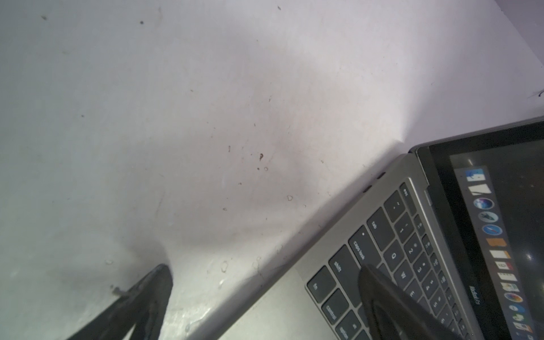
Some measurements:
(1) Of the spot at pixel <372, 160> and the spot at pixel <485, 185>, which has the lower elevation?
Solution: The one that's lower is the spot at pixel <372, 160>.
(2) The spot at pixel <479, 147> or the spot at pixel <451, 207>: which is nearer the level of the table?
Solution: The one that's lower is the spot at pixel <451, 207>.
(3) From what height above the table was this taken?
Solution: The camera is 4 inches above the table.
